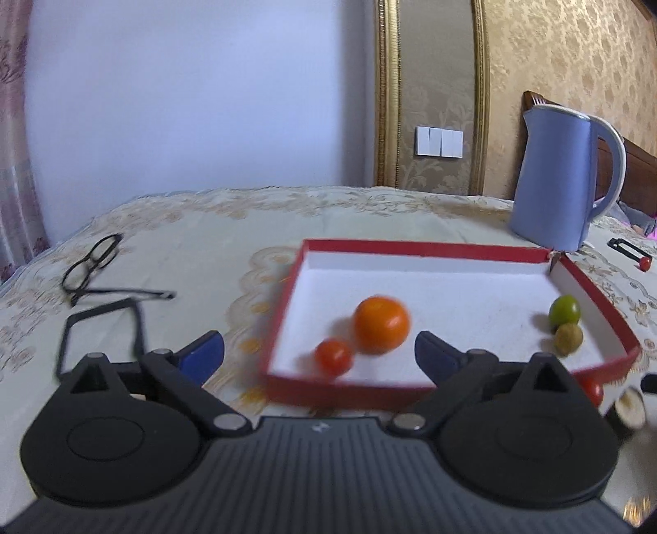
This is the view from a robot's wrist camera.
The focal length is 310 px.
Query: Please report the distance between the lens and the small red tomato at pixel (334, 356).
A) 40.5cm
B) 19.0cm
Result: B
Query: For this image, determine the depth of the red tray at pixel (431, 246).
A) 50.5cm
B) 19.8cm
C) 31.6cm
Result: C
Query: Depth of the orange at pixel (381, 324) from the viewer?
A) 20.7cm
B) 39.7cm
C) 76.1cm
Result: A
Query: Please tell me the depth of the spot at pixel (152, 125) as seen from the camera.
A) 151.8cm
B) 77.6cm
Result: B
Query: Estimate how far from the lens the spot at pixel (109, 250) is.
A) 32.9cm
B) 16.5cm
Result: A
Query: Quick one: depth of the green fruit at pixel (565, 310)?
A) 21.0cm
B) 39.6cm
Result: A
